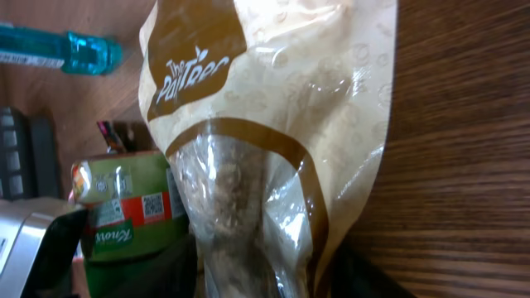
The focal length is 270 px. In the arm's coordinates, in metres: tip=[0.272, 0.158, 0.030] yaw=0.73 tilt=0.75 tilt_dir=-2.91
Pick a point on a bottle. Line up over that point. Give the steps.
Bottle: pixel (72, 52)
Where the gripper would land: (261, 247)
Error right in the image ≈ -0.240 m
Error up in the image ≈ 0.109 m
Image right, in the arm's axes = (cos(yaw), sin(yaw)) = (cos(0.73), sin(0.73)) = (0.745, 0.667)
Image up, in the arm's axes = (-sin(yaw), cos(yaw)) = (-0.667, 0.745)
Move = error right * image right + error up * image up = -0.240 * (0.745, 0.667) + 0.109 * (-0.667, 0.745) = (-0.252, -0.079) m
Target = tip + move = (0.272, 0.158) + (-0.252, -0.079) = (0.020, 0.079) m
Distance to move = sqrt((-0.252)^2 + (-0.079)^2) = 0.264 m
Lined up to begin with (within 0.02 m)? 0.264 >= 0.02, so no
